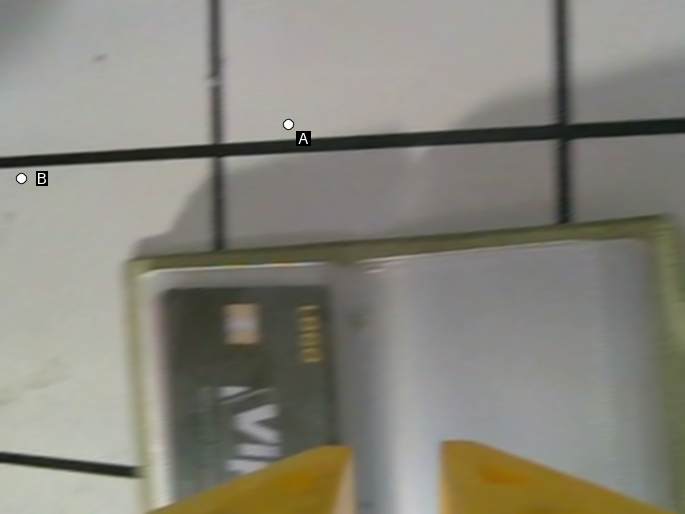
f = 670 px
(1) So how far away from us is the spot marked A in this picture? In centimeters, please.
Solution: The estimated depth of the spot marked A from the camera is 19.2 centimeters.
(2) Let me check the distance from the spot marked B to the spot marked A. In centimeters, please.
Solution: The Euclidean distance from the spot marked B to the spot marked A measures 9.8 centimeters.
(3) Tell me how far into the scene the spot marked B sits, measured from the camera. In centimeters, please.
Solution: The distance from the camera to the spot marked B is 22.6 centimeters.
